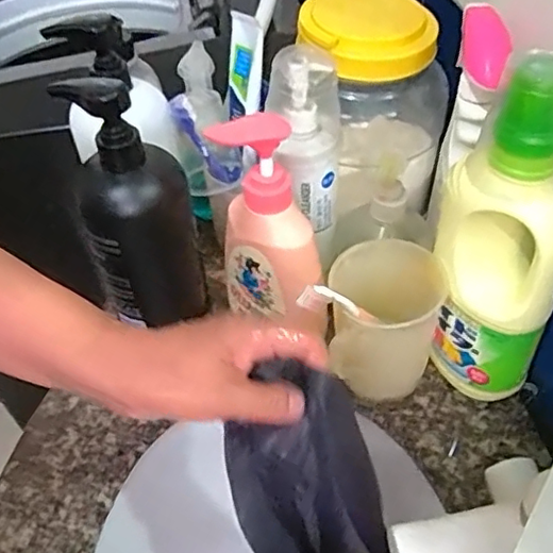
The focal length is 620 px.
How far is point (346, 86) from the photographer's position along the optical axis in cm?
51.4

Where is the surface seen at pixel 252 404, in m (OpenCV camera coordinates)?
(-0.013, 0.072, 0.348)

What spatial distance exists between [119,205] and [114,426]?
19.1 centimetres

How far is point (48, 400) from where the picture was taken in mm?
535

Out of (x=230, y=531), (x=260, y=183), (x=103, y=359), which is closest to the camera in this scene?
(x=103, y=359)

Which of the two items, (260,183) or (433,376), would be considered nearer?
(260,183)

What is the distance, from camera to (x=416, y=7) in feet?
1.738

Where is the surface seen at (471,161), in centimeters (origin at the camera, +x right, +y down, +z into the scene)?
(13.3, -7.9, 41.9)

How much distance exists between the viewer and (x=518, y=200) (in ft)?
1.278

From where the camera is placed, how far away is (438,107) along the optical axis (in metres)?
0.541

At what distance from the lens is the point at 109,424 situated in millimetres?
521

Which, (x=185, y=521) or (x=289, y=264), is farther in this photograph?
(x=185, y=521)

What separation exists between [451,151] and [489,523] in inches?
11.30

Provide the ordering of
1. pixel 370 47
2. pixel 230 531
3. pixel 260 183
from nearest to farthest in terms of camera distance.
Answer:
pixel 260 183 → pixel 370 47 → pixel 230 531

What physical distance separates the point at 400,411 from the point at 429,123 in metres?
0.253

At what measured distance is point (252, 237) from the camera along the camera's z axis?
47.2 cm

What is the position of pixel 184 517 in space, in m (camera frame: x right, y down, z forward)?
(-0.080, 0.211, 0.541)

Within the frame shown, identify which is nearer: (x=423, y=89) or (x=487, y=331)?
(x=487, y=331)

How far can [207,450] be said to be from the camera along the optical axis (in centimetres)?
56.3

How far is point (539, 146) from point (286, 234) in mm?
184

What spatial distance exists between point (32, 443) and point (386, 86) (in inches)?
16.29

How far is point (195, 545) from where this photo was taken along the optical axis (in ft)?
1.764

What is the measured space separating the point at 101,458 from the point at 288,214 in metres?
0.247
